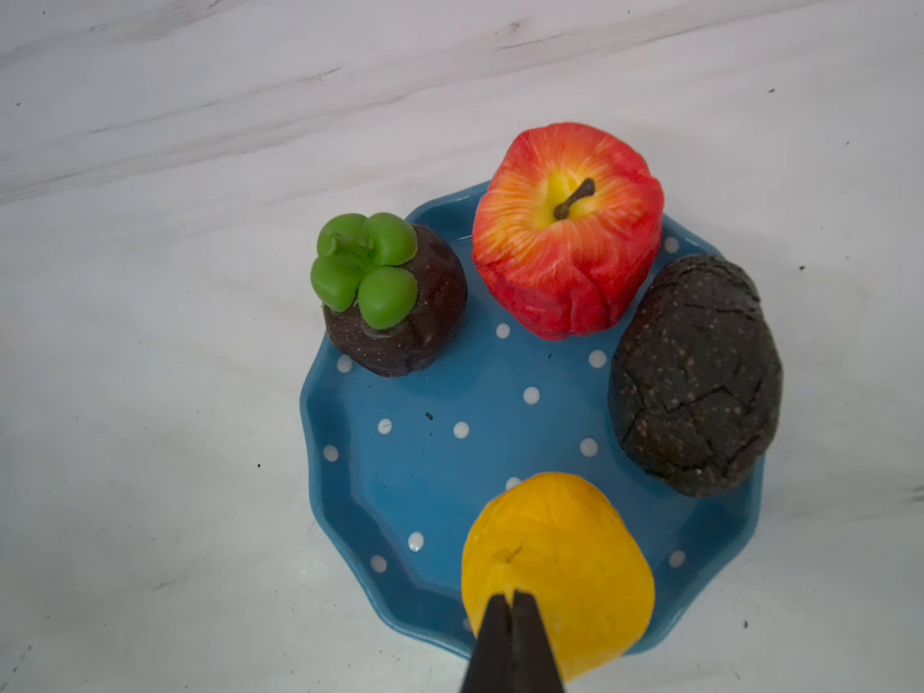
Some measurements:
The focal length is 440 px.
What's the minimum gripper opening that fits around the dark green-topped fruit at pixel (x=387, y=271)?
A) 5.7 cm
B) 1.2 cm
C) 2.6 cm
A
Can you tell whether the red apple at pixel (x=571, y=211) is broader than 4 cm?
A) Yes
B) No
A
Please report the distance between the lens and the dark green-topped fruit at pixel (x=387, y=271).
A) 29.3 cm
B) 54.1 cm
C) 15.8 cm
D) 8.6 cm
C
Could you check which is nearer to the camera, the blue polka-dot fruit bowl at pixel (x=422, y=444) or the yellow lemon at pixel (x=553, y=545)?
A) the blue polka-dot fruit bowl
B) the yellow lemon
B
